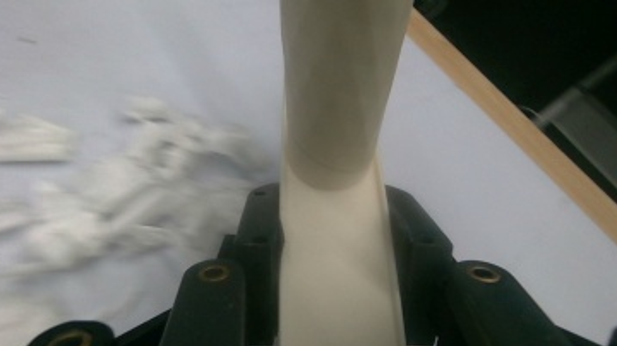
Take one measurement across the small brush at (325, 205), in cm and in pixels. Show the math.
True size ≈ 2.7 cm
Edges: (280, 205), (386, 205)
Size in the image = 386 − 280 = 106 px
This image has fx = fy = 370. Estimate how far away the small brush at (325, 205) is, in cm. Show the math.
Depth = focal length × true size / size in the image = 370 × 2.7 / 106 = 9.4 cm
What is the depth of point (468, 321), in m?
0.062
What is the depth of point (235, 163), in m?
0.182
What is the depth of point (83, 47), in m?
0.186
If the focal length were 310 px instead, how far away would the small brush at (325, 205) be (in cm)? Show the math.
Depth = focal length × true size / size in the image = 310 × 2.7 / 106 = 7.9 cm
